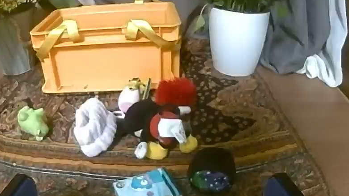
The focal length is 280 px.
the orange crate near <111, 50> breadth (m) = 0.283
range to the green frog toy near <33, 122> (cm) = 42.8
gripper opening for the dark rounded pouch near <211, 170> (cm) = 5.9
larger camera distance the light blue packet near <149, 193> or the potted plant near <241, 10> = potted plant
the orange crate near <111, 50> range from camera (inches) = 20.6
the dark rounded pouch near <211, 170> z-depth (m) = 0.313
